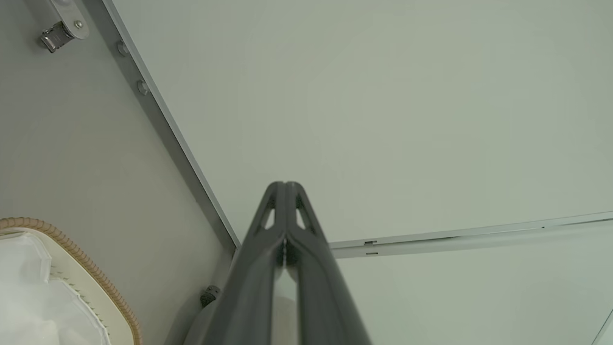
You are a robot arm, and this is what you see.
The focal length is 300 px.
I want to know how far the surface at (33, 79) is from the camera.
0.450 metres
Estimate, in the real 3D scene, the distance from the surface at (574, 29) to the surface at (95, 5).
0.931 metres
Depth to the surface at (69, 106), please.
0.509 metres
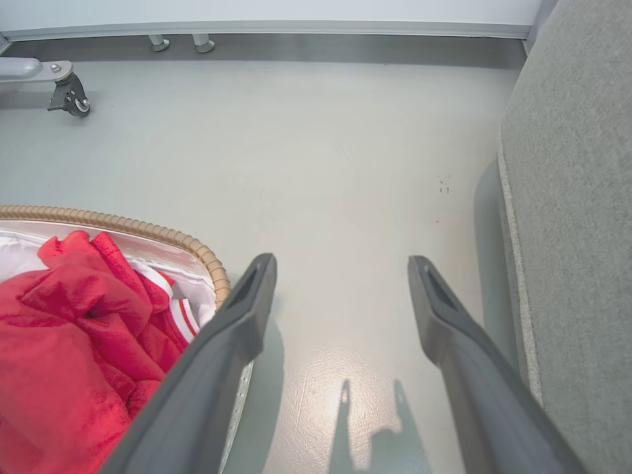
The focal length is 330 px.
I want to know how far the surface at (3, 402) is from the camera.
0.162 metres
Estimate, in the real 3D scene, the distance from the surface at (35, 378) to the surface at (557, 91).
0.344 metres
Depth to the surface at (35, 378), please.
0.165 metres
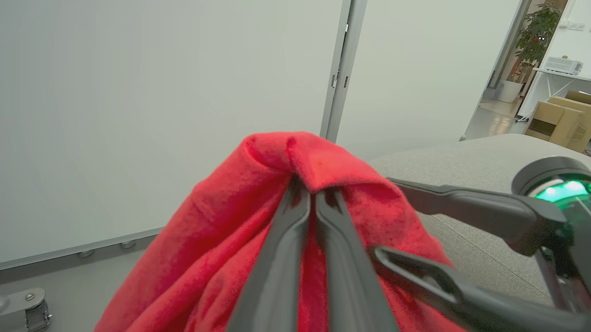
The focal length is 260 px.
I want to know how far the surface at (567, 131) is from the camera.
2.026 metres
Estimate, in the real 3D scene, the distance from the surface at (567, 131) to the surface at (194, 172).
2.971 metres
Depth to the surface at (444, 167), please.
0.598 metres
